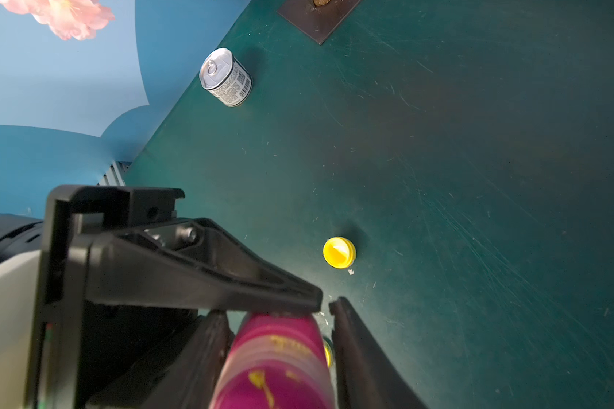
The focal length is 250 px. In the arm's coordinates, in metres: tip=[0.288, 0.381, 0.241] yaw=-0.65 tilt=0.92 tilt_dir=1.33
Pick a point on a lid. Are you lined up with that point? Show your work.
Lid: pixel (273, 384)
Spot straight below the gripper: (367, 290)
Offset right in the picture ≈ 0.009 m, ignoring height (the point only appears left of the landing spot because of the viewpoint)
Offset up in the picture ≈ -0.013 m
Picture right, in the arm's axes = (cos(yaw), sin(yaw)) = (cos(-0.65), sin(-0.65)) = (0.796, -0.605)
Picture up, in the arm's axes = (-sin(yaw), cos(yaw)) = (0.605, 0.796)
Move = offset right × picture right + offset up × picture up = 0.009 × (0.796, -0.605) + (-0.013) × (0.605, 0.796) = (-0.001, -0.016) m
New position = tip + move = (0.288, 0.381) + (-0.001, -0.016) = (0.287, 0.365) m
Distance to move = √((-0.001)² + (-0.016)²) = 0.016 m
Lined up (within 0.02 m)? 0.016 < 0.02, so yes
